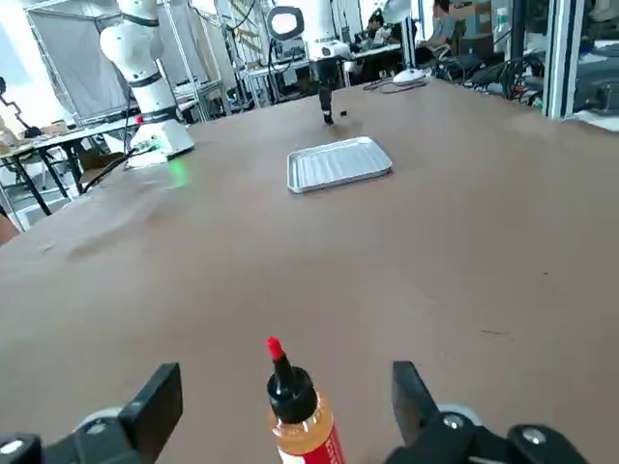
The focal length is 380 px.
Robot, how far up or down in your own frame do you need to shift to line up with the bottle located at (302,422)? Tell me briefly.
Looks like 3.8 cm down.

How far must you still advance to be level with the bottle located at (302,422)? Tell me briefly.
Approximately 1.8 cm.

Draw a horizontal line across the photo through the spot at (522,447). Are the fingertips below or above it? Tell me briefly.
The fingertips appear above the spot at (522,447) in the photo.

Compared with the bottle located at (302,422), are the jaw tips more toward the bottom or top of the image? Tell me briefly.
The jaw tips are closer to the top edge than the bottle located at (302,422).

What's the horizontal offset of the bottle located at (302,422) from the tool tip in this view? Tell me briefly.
0.4 cm to the right to line up with the bottle located at (302,422).

